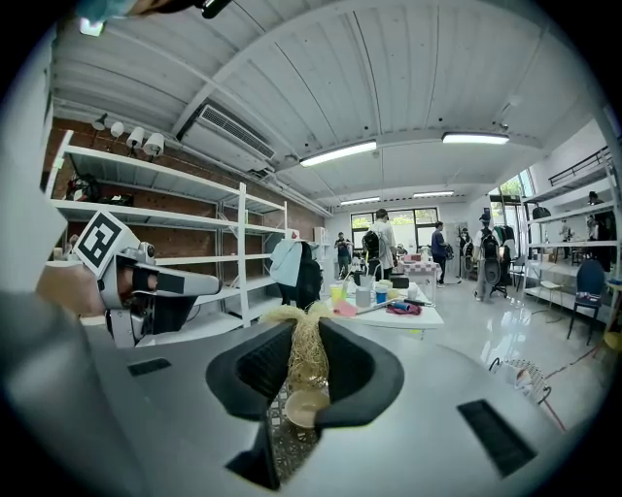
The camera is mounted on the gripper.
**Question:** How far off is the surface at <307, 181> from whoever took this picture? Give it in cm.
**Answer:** Approx. 365.4 centimetres

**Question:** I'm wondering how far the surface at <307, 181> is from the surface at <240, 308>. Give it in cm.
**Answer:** Approx. 327.2 centimetres

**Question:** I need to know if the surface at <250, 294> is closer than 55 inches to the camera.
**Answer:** No

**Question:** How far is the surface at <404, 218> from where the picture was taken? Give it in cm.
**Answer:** Approx. 442.4 centimetres

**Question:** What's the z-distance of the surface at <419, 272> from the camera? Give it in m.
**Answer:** Approx. 2.019 metres

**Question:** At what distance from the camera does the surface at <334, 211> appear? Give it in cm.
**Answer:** Approx. 531.4 centimetres

